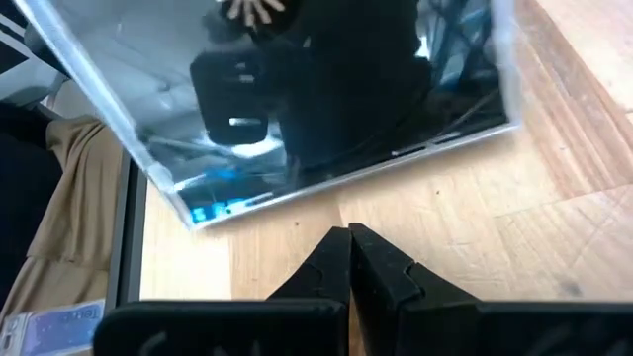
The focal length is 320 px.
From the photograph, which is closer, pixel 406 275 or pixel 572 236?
pixel 406 275

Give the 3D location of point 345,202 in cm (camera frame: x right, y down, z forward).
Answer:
(1.0, 0.8, 11.6)

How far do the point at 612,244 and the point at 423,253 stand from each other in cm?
5.0

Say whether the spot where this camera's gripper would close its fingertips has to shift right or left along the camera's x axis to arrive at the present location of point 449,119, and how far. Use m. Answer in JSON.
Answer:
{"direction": "right", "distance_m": 0.034}

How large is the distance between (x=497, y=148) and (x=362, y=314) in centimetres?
6.9

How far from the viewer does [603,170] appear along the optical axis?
93mm

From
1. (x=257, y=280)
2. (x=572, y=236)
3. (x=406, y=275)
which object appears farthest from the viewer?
(x=257, y=280)

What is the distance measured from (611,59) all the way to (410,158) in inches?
2.88

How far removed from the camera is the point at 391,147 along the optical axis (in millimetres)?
112

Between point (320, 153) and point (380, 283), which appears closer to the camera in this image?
point (380, 283)

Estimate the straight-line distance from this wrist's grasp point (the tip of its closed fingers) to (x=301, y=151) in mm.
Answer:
33

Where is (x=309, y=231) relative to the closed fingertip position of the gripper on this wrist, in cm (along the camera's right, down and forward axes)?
(-1.4, 0.0, 0.8)

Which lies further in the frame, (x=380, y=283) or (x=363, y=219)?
(x=363, y=219)

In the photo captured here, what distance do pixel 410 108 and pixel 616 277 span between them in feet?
0.239

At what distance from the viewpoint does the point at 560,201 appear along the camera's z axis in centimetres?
9.3

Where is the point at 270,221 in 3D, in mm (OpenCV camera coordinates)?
(-18, 16, 124)

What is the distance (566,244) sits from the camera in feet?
0.292

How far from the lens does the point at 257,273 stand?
11.9cm

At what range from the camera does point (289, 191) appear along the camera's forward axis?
0.120m

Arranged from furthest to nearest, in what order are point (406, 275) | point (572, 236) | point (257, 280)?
point (257, 280)
point (572, 236)
point (406, 275)

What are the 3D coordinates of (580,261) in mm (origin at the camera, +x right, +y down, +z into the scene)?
(72, 22, 87)

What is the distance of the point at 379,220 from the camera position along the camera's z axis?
0.110 m

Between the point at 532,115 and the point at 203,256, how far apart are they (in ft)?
0.430

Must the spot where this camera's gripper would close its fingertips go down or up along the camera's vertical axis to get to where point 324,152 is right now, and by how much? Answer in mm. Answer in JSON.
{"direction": "up", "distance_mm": 28}

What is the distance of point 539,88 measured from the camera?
0.355ft

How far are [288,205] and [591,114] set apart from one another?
0.105 metres

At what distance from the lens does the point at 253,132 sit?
0.361 feet
